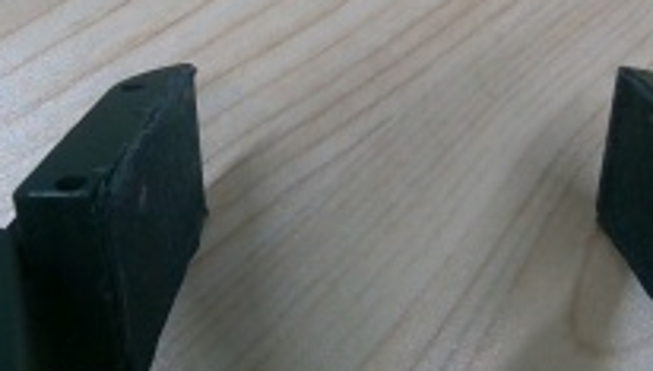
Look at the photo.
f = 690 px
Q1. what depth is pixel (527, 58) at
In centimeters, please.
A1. around 12 centimeters

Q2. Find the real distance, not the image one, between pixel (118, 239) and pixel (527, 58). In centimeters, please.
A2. around 8 centimeters

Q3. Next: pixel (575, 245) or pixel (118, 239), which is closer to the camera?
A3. pixel (118, 239)

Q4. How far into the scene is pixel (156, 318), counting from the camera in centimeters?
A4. around 8 centimeters

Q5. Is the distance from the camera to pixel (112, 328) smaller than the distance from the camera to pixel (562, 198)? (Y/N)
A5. Y

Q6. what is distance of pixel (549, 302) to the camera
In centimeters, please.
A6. around 10 centimeters

